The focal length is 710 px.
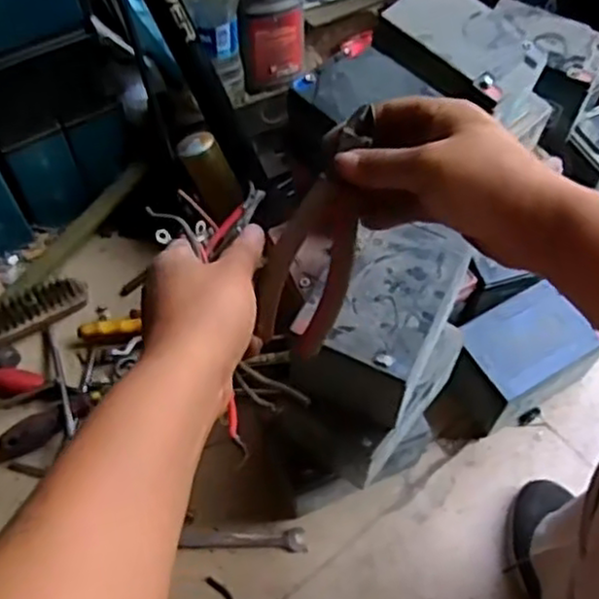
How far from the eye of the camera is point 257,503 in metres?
0.750

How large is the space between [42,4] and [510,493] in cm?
70.1

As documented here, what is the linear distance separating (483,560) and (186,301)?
0.511 meters

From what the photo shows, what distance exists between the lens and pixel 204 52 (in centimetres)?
80.4

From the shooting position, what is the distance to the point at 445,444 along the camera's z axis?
79.6 cm

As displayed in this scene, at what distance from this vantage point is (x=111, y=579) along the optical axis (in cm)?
25.5

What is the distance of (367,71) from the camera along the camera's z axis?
69.3 centimetres

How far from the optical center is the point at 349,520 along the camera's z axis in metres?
0.753

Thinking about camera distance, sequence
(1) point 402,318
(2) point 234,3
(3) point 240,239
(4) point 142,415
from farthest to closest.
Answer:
1. (2) point 234,3
2. (1) point 402,318
3. (3) point 240,239
4. (4) point 142,415

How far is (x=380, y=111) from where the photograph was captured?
0.402 m

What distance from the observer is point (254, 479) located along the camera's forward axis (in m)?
0.752

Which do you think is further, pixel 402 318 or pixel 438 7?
pixel 438 7

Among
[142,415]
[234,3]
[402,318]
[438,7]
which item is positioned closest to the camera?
[142,415]

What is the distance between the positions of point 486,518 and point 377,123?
0.500 m

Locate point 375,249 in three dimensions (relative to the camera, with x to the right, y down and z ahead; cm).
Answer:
(6.2, -4.0, 57.1)

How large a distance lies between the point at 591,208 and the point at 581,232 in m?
0.012

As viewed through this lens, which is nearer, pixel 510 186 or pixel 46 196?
pixel 510 186

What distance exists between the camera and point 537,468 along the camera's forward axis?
76.3 centimetres

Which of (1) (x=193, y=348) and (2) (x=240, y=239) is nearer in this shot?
(1) (x=193, y=348)

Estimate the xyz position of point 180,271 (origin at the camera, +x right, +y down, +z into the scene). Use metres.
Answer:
(-0.063, -0.015, 0.380)

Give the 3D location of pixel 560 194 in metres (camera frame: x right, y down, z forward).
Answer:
(0.122, -0.049, 0.331)

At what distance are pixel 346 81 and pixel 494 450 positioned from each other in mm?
424

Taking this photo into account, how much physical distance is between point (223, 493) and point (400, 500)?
19.1cm
